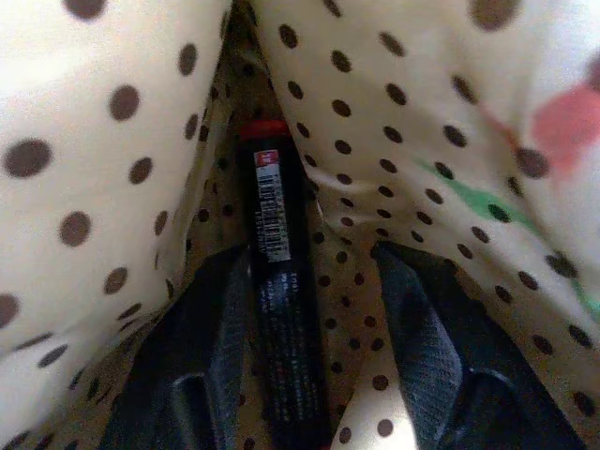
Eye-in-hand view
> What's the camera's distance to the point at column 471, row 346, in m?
0.062 m
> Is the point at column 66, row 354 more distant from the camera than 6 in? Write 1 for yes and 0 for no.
0
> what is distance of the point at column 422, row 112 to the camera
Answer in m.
0.063 m
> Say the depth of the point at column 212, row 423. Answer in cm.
6.3 cm
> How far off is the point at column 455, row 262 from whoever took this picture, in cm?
8.4 cm
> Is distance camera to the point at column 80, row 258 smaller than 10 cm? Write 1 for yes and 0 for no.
1
